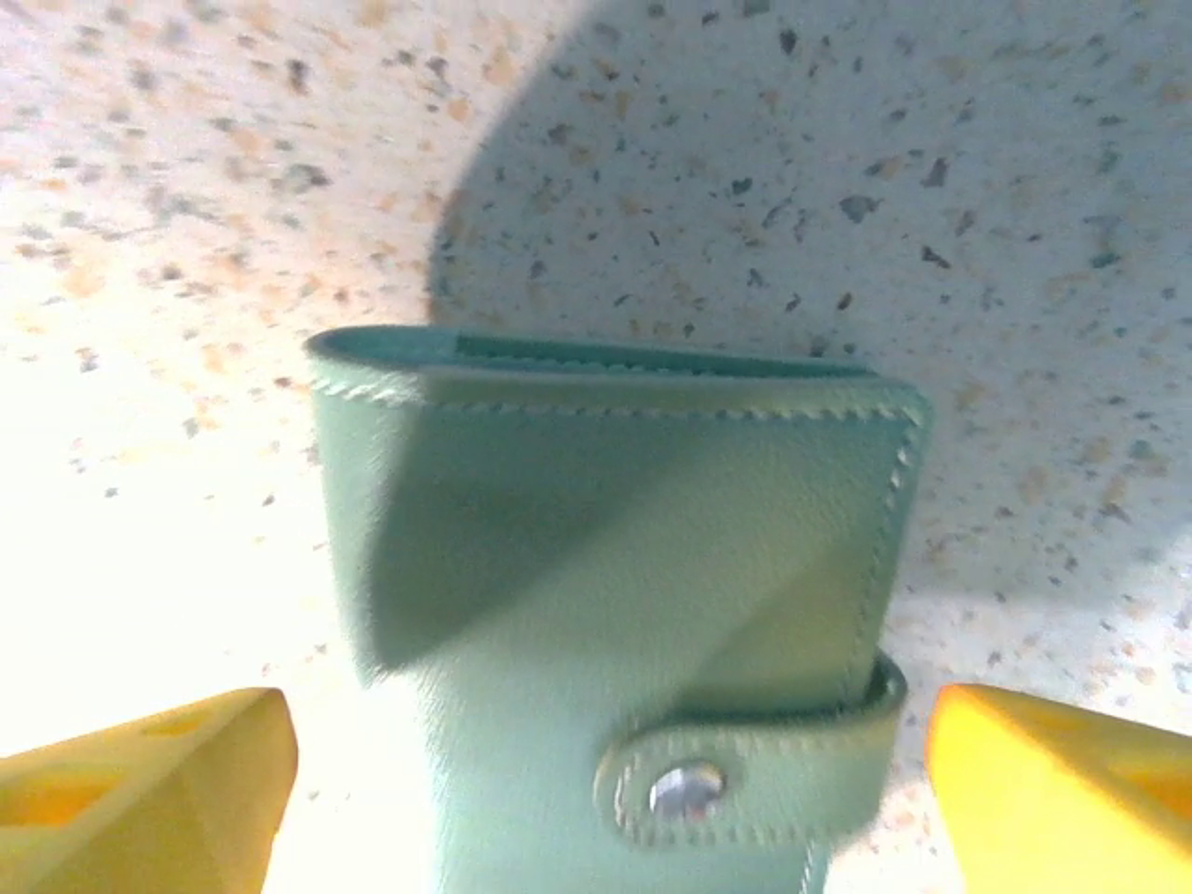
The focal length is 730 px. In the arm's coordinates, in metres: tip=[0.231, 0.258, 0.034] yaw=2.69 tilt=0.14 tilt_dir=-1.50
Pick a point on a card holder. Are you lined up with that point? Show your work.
Card holder: at (615, 561)
Spot straight below the gripper: (609, 725)
Offset right in the picture ≈ 0.001 m
Offset up in the picture ≈ 0.024 m
Picture right, in the arm's axes = (cos(yaw), sin(yaw)) = (cos(2.69), sin(2.69)) = (-0.900, 0.436)
Picture up, in the arm's axes = (-sin(yaw), cos(yaw)) = (-0.436, -0.900)
Move = offset right × picture right + offset up × picture up = 0.001 × (-0.900, 0.436) + 0.024 × (-0.436, -0.900) = (-0.011, -0.021) m
Goal = tip + move = (0.231, 0.258) + (-0.011, -0.021) = (0.220, 0.237) m
Length of the move = √((-0.011)² + (-0.021)²) = 0.024 m
Lined up (within 0.02 m)? 0.024 ≥ 0.02, so no
